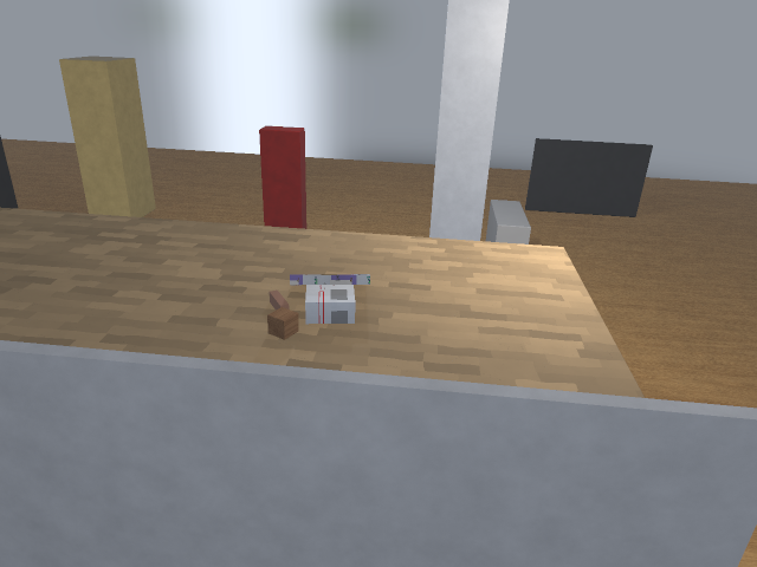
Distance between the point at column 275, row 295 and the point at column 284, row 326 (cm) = 14
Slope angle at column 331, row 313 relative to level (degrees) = 90
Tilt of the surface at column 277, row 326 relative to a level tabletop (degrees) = 89
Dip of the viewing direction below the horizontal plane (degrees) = 25
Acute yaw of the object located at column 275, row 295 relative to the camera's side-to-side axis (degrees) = 62
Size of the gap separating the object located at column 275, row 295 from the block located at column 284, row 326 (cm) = 3
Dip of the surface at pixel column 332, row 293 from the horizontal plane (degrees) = 0
